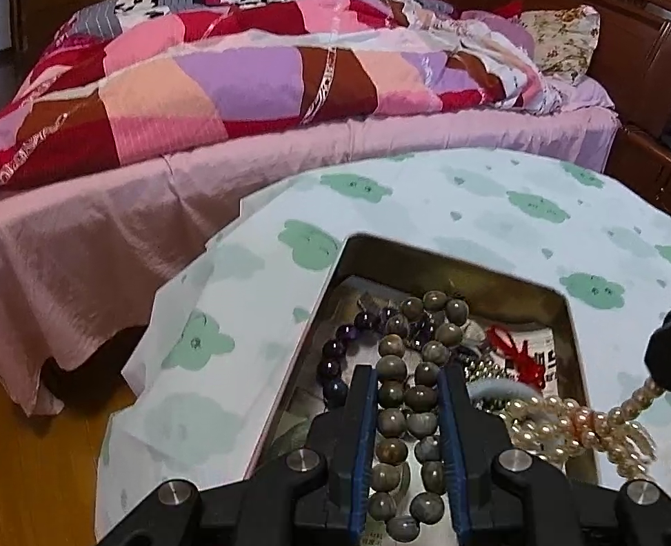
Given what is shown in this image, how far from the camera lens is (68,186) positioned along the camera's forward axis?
597mm

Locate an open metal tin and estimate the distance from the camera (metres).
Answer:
[569, 337], 0.219 metres

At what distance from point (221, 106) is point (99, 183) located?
255mm

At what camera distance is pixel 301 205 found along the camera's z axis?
34.5 cm

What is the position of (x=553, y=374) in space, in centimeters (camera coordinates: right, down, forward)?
(12.8, 6.2, 22.5)

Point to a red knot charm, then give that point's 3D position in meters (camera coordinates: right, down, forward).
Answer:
[513, 353], at (0.110, 0.051, 0.247)

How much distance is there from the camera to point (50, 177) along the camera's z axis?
58.6 centimetres

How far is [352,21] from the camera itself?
1058mm

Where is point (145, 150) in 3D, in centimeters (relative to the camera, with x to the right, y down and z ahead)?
(-33.2, -20.3, 65.5)

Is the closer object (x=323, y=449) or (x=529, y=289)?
(x=323, y=449)

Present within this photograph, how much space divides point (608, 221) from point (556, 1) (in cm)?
164.4

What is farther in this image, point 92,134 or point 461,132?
point 461,132

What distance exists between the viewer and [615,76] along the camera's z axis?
125.9cm

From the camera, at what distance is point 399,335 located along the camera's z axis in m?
0.139

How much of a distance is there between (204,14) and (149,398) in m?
0.996

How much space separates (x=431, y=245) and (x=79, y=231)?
0.583 m

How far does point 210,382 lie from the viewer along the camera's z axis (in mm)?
218

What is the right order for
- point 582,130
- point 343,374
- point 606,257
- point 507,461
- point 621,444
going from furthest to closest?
point 582,130 → point 606,257 → point 343,374 → point 621,444 → point 507,461

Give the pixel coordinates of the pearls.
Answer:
(593, 425)

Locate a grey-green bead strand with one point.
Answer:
(396,417)

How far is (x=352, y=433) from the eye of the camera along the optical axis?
3.45 inches

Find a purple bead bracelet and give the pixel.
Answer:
(337, 345)
